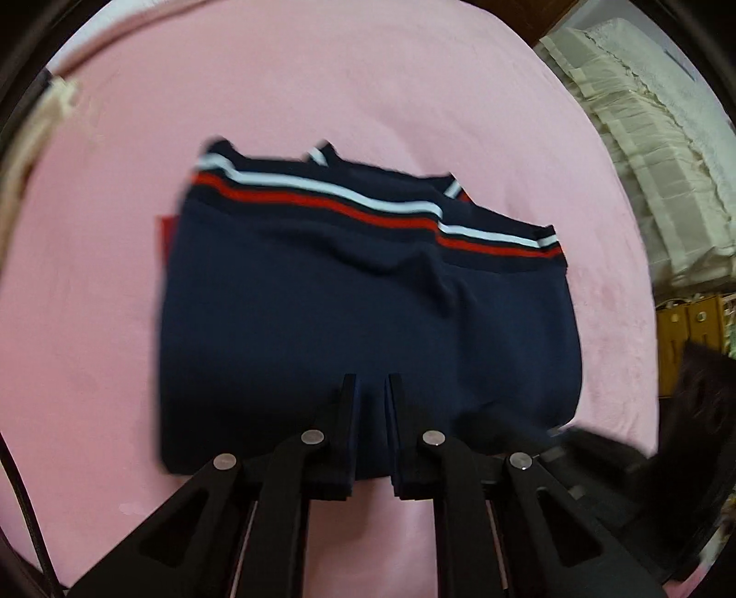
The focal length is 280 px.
(1) Locate a navy jacket with one point.
Solution: [322, 322]
(2) Q: distance between the point at [323, 297] and the point at [568, 350]? Measure in inches. Roughly is fine.
Solution: 8 inches
(3) What is the distance between the camera and the point at [192, 287]? Measure in inches. Roughly is fine.
Solution: 5 inches
(4) From where this photo was taken, how far away is the pink bed located at [322, 92]? Measure in inches. Roughly is fine.
Solution: 8 inches
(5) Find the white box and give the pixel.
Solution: White box not visible
